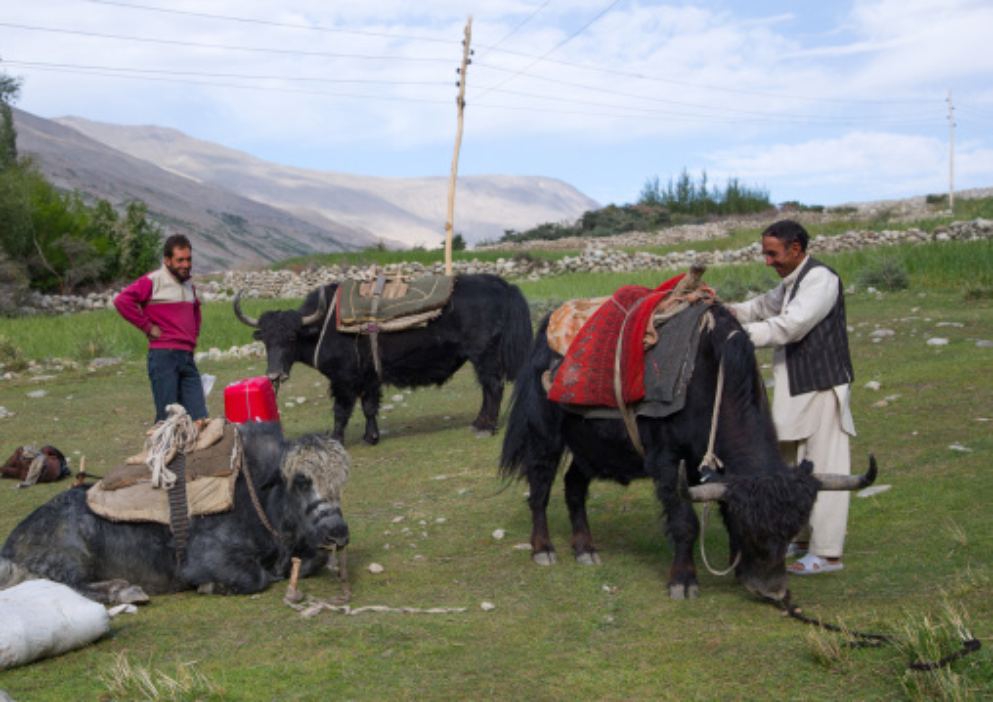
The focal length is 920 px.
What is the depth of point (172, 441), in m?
4.355
